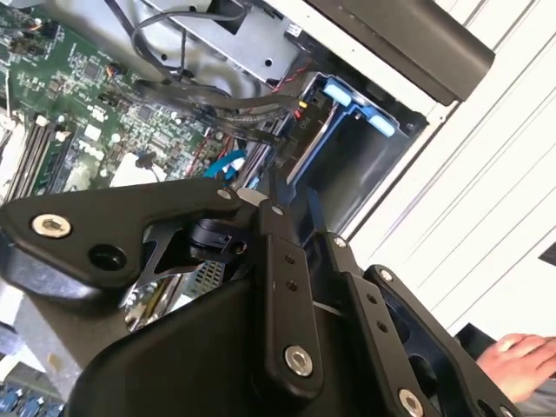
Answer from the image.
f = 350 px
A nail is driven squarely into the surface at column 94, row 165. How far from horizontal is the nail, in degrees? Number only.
87
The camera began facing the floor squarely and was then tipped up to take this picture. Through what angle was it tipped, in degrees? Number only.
24
